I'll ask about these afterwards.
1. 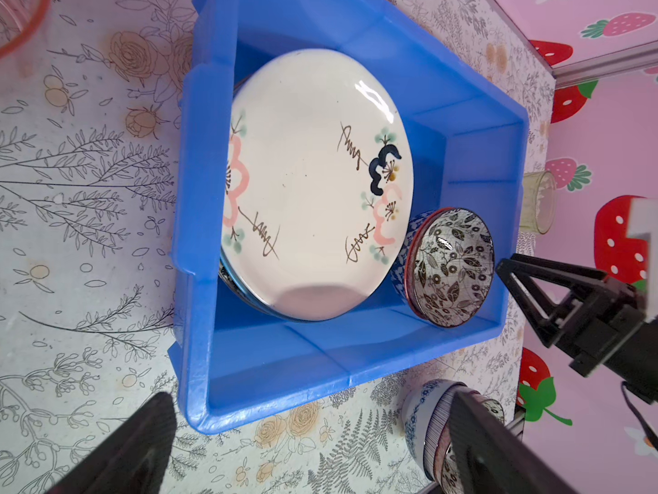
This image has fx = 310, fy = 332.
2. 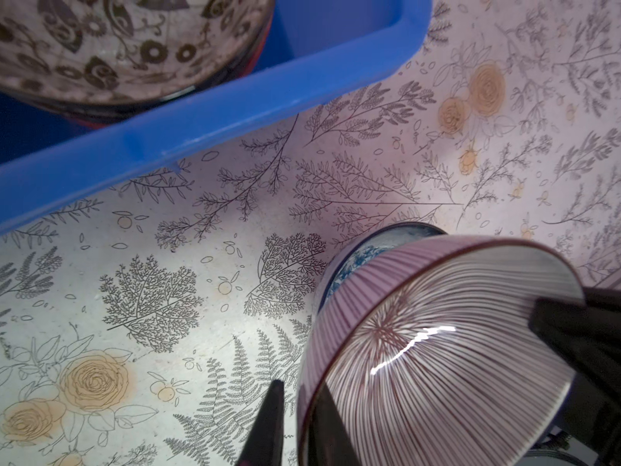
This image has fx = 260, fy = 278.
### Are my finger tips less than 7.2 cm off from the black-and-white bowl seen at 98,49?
Nope.

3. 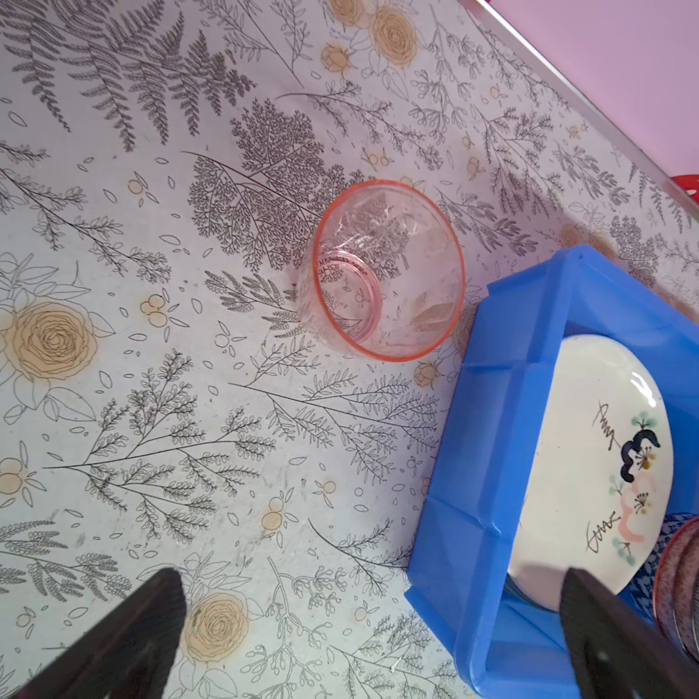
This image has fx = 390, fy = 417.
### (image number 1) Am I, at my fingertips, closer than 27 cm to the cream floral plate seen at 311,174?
Yep.

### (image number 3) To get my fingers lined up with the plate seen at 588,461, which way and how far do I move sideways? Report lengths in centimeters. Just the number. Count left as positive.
-18.1

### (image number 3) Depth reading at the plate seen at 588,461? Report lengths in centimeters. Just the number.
32.6

